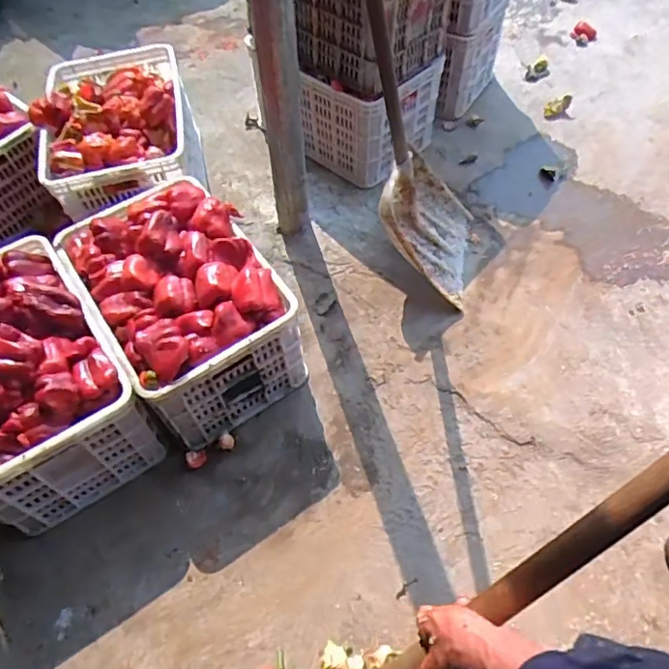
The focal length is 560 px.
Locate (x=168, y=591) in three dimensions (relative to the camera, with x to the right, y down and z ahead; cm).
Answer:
(-31.7, 49.2, 109.1)

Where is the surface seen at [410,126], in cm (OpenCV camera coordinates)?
(21.5, -58.7, 157.8)

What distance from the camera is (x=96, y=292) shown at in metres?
1.152

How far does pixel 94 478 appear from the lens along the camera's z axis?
3.749ft

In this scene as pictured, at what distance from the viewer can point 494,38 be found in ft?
5.176

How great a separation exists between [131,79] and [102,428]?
2.966 ft

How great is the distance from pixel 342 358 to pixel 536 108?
1.024 metres

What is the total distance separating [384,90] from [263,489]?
0.994 meters

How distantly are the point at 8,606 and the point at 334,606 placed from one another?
0.611 meters

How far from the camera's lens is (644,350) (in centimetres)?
132.6

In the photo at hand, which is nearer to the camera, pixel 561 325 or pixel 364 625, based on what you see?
pixel 364 625

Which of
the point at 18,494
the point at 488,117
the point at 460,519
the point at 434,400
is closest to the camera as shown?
the point at 18,494

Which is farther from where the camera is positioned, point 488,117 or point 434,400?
point 488,117

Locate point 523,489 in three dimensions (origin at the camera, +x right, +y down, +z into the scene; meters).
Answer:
(0.402, 0.330, 1.185)

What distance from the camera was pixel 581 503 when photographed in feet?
3.777

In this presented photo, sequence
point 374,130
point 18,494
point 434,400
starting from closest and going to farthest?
point 18,494 < point 434,400 < point 374,130

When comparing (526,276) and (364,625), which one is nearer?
(364,625)

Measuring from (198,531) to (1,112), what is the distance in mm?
1064

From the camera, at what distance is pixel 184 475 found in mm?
1224

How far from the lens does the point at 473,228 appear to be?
153.8 centimetres

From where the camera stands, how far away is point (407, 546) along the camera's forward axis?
1.140 m

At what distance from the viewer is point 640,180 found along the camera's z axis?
5.157ft

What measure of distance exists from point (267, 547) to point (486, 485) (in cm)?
47.7
